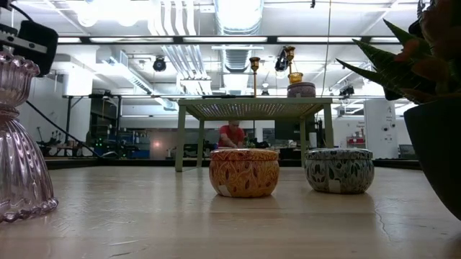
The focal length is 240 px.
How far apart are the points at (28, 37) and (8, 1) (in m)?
0.050
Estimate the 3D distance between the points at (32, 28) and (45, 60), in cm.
4.5
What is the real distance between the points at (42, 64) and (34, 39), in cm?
3.2
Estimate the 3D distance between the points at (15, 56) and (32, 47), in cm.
2.4
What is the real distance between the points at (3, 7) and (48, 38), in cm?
5.8
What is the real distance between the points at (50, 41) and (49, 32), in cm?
1.2
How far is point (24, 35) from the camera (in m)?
0.306
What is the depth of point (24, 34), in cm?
30.5
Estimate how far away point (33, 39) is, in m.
0.311
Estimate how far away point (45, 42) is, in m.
0.319
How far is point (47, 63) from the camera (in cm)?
30.7
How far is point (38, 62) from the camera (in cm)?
31.5
